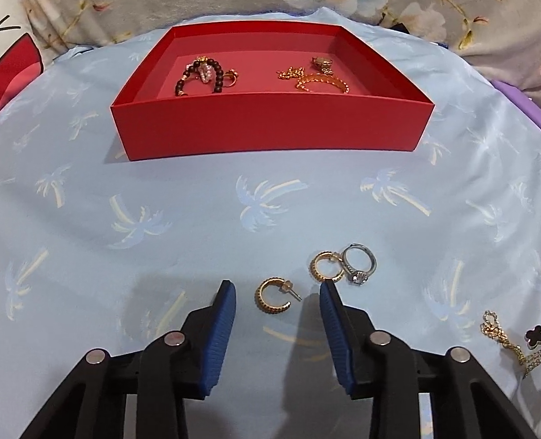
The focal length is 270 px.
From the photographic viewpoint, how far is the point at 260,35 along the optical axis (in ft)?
1.041

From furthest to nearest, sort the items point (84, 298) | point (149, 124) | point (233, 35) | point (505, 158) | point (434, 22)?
point (434, 22)
point (233, 35)
point (505, 158)
point (149, 124)
point (84, 298)

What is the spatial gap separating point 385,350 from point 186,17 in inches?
22.32

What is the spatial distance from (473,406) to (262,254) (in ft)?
0.391

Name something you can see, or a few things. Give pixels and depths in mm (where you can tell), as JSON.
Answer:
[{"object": "silver stone ring", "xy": [360, 266]}, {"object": "chain", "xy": [494, 331]}, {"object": "red tray", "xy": [276, 131], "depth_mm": 184}, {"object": "gold hoop earring", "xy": [273, 302]}, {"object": "dark bead bracelet", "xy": [199, 75]}]

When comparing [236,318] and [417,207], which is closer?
[236,318]

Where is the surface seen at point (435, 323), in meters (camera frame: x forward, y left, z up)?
(0.119, -0.087, -0.056)

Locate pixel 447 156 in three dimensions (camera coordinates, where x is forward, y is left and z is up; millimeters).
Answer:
(213, -165, 58)

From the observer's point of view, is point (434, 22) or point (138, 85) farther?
point (434, 22)

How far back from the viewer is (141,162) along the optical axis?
186mm

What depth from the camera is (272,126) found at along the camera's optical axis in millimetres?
180

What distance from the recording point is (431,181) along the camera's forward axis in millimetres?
189

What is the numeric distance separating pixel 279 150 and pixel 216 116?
0.178ft

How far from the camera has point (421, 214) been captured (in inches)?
6.58

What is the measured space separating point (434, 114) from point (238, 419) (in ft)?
1.119

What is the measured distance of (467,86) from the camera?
13.70 inches

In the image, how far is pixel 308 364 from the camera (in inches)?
4.26

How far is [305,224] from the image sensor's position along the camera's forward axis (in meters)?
0.158
